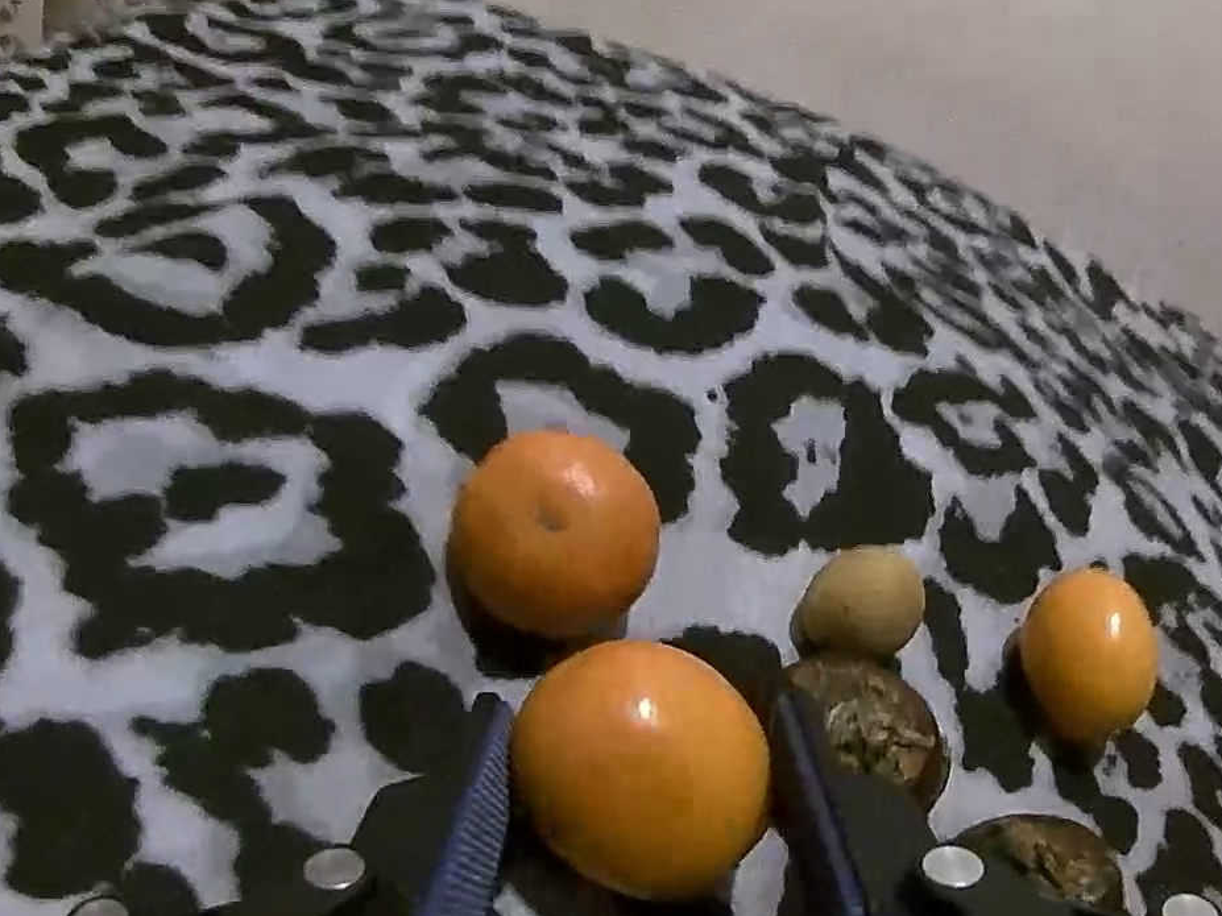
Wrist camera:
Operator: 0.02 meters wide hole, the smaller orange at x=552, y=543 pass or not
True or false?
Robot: false
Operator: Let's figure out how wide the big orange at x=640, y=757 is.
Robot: 0.039 meters
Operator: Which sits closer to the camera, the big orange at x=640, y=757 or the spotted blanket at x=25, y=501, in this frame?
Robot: the big orange
